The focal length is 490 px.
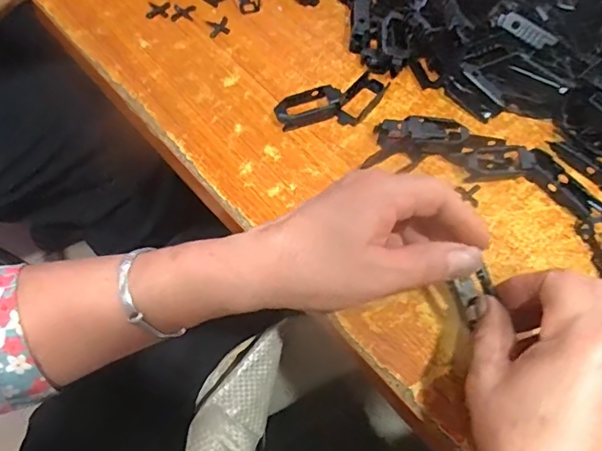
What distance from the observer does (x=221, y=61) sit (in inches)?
15.53

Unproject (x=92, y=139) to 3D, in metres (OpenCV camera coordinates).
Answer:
(-0.209, -0.086, 0.490)

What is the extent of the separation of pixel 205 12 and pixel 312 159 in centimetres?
16.9

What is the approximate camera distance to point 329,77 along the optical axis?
394 millimetres

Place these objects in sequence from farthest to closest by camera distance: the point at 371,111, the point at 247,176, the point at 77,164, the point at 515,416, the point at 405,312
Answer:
1. the point at 77,164
2. the point at 371,111
3. the point at 247,176
4. the point at 405,312
5. the point at 515,416

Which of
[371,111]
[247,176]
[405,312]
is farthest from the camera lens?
[371,111]

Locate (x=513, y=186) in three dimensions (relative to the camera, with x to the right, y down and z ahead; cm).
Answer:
(15.3, -2.8, 35.6)

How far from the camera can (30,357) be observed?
0.251 meters

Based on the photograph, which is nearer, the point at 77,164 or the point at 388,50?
the point at 388,50

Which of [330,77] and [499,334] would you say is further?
[330,77]

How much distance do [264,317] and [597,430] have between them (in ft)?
0.932

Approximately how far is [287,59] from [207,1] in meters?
0.090

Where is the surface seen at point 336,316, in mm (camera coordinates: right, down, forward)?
(22, 56, 295)

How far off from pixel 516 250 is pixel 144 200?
41.2cm

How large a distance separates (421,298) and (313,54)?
221mm

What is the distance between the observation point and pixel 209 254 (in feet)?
0.818

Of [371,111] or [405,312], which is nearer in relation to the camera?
[405,312]

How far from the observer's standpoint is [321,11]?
432 millimetres

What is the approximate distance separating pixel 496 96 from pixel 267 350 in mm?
269

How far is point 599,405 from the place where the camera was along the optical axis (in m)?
0.199

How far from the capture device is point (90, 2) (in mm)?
414

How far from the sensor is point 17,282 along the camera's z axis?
25.4cm

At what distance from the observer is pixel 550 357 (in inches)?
8.24
